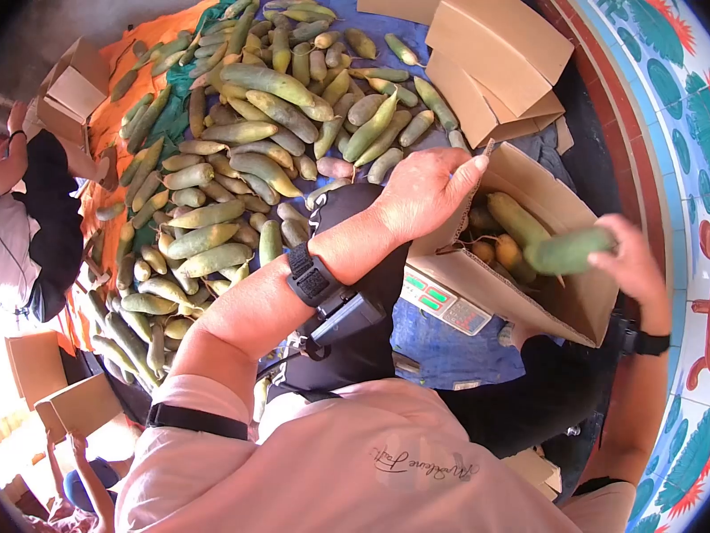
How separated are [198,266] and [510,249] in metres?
0.72

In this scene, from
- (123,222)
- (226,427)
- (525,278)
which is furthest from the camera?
(123,222)

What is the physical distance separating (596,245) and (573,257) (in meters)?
0.04

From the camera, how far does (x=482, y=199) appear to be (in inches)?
19.05

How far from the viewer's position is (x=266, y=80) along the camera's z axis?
0.53 m

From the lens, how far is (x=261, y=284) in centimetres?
23.6

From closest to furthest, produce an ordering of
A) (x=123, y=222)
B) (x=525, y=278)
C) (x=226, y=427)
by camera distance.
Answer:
(x=226, y=427)
(x=525, y=278)
(x=123, y=222)

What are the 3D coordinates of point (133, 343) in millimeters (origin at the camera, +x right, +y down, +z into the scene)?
(-649, 225, 582)

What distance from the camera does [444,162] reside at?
0.22m

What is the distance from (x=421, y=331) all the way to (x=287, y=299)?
0.60 m

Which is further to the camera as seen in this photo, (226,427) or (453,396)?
(453,396)

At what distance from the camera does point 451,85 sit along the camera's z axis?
2.211 ft

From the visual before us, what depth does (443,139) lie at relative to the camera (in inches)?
30.36

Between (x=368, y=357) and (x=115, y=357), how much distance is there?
0.83 metres

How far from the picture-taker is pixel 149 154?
671mm

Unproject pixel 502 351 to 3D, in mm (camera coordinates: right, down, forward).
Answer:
(490, 284, 783)

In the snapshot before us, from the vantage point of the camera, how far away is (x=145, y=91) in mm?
698

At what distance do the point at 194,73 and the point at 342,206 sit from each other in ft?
3.10

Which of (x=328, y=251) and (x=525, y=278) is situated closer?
(x=328, y=251)

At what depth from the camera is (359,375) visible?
1.171 feet

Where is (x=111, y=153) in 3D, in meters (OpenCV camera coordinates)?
(-0.991, -0.459, 0.702)

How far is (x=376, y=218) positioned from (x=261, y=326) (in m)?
0.14

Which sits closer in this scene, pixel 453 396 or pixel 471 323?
pixel 471 323
